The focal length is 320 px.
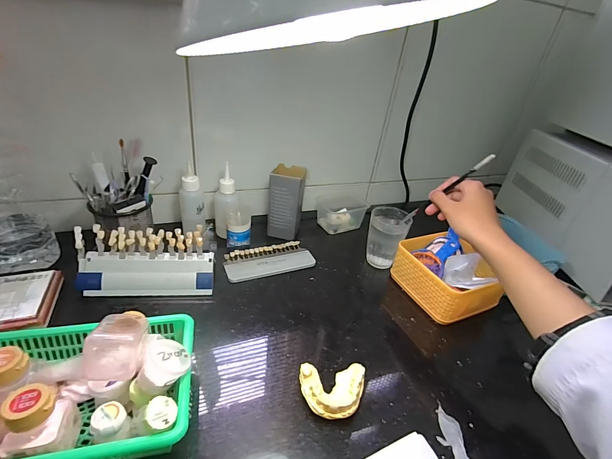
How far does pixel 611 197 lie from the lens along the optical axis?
0.51 metres

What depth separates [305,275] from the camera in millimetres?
515

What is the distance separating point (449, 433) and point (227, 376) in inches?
9.52

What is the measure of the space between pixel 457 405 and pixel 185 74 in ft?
1.98

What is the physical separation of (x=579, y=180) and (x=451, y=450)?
1.776 feet

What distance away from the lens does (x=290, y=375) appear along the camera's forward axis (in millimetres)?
360

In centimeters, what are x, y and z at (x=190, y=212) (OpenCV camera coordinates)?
(-20.1, -2.9, 55.0)

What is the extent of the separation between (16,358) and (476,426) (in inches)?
17.43

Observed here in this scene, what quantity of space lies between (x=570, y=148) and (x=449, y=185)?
0.34 meters

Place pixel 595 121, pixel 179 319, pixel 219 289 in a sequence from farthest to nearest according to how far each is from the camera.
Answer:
pixel 595 121 → pixel 219 289 → pixel 179 319

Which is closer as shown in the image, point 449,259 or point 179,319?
point 179,319

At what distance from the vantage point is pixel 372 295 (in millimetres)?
501

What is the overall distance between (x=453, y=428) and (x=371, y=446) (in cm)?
9.1

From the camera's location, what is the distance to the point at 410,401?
0.35 metres

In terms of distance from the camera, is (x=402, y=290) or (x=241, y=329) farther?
(x=402, y=290)

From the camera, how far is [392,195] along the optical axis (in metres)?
0.81

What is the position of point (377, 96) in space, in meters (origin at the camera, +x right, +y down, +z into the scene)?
(0.154, -0.285, 0.680)

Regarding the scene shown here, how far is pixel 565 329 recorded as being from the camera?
0.930 ft

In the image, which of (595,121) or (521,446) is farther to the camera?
(595,121)

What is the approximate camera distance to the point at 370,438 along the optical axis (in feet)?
1.03

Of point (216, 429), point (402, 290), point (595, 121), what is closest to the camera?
point (216, 429)

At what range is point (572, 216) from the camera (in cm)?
59.0

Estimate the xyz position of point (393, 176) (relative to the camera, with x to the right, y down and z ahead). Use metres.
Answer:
(0.211, -0.127, 0.763)
